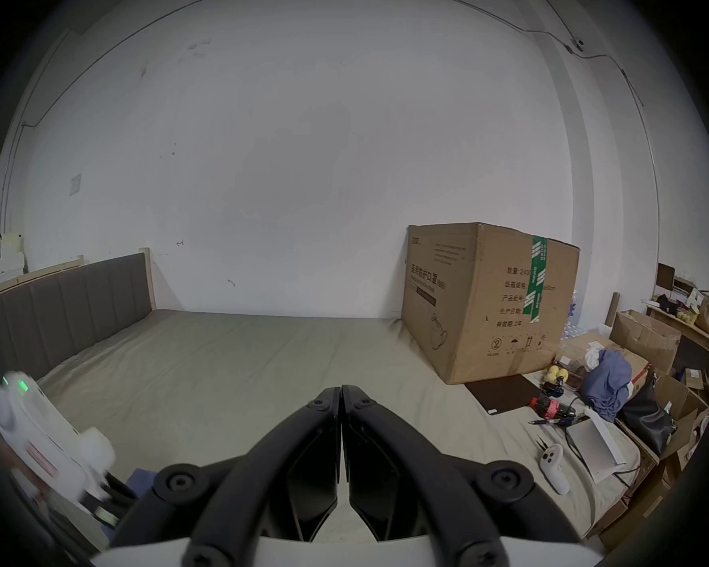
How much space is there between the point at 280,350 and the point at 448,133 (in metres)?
1.365

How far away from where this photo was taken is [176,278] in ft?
3.486

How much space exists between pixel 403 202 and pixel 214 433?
119.4 centimetres

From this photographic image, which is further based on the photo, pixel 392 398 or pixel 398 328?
pixel 398 328

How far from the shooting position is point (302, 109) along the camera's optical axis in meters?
0.947

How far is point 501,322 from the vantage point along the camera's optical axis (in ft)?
1.988

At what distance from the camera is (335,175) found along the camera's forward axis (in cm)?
104.7

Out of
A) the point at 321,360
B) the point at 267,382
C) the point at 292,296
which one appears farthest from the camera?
the point at 292,296

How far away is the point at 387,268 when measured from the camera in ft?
3.848

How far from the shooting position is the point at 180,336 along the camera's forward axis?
781 mm

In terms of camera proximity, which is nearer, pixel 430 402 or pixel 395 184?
pixel 430 402

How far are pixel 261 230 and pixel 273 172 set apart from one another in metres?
0.306

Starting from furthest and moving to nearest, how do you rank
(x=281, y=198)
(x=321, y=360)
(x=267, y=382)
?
(x=281, y=198) → (x=321, y=360) → (x=267, y=382)

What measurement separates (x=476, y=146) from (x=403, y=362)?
123.4 centimetres

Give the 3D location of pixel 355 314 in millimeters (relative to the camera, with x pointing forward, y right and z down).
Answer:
(1208, 4, 163)

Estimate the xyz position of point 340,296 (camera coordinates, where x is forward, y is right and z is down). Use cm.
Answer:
(118.0, -7.4, 7.0)

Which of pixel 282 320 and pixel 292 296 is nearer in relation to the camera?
pixel 282 320

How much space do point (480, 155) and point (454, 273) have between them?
916mm

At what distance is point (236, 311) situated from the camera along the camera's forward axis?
1.142 metres

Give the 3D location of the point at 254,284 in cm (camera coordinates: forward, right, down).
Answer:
(112.3, -52.7, 0.3)

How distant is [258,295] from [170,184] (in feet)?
2.821

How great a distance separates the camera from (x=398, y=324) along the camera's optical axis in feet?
3.688

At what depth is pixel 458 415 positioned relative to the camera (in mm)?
502
